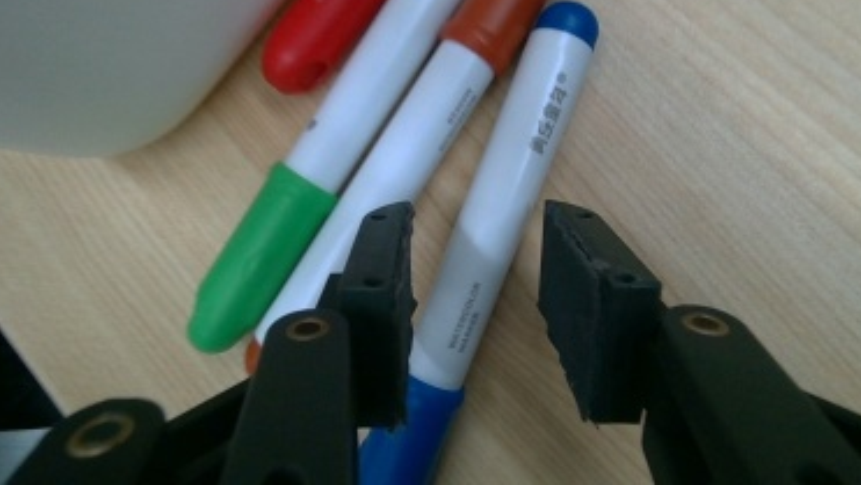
Question: How long is the green cap, as best you can tell? Answer in cm.
Answer: ~4.6 cm

Question: What does the green cap measure across? Answer in cm.
Answer: ~1.5 cm

